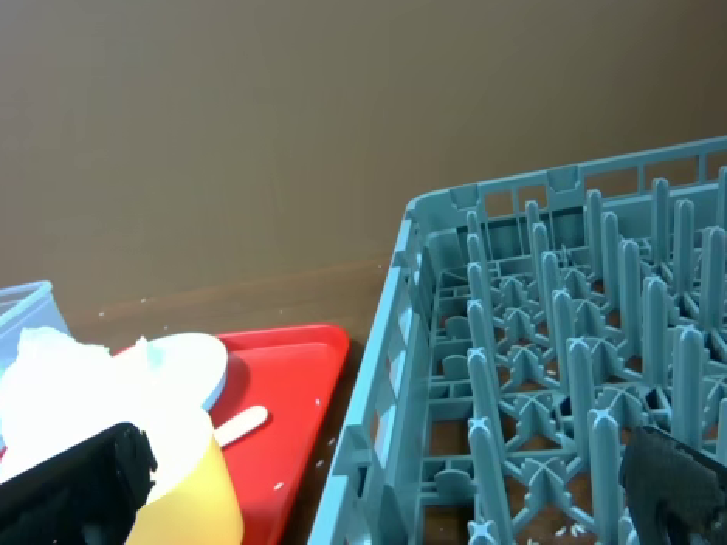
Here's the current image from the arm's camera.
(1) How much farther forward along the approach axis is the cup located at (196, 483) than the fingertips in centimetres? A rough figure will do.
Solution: approx. 11 centimetres
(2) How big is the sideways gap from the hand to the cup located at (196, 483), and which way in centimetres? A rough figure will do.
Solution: left 10 centimetres
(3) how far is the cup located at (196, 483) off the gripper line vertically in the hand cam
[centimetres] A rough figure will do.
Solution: down 13 centimetres
